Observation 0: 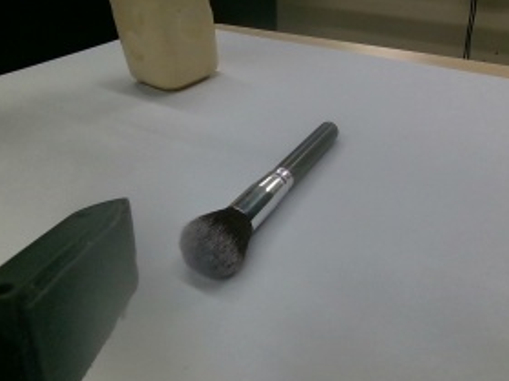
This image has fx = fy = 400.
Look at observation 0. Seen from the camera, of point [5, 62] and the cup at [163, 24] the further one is point [5, 62].
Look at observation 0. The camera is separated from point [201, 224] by 206 millimetres.
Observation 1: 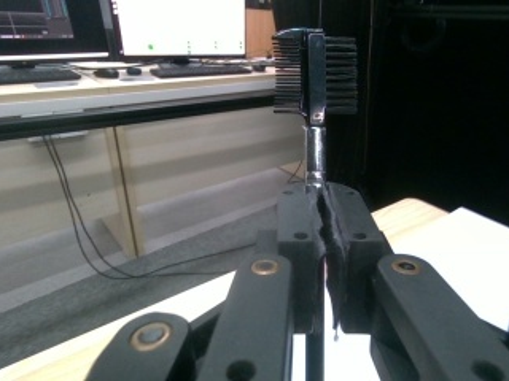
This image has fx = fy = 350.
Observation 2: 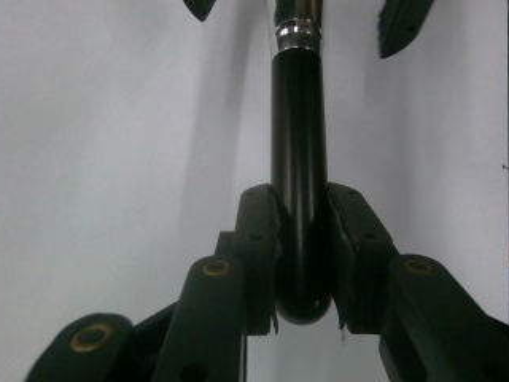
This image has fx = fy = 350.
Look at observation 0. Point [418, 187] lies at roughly 252 millimetres from the camera.
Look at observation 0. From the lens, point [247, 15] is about 1287 millimetres away.
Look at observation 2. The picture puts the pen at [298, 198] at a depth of 84 millimetres.
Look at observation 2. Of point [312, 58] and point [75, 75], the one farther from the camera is point [75, 75].
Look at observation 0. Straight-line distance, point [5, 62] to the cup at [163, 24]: 568 millimetres.
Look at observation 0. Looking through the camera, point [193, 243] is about 205 millimetres away.
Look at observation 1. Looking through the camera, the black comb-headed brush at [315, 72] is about 108 millimetres away.
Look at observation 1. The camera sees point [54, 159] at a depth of 1194 millimetres.
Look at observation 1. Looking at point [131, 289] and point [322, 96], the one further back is point [131, 289].
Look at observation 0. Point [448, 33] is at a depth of 1350 millimetres.
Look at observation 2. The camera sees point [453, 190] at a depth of 153 millimetres.
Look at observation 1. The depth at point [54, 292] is 1381 millimetres.
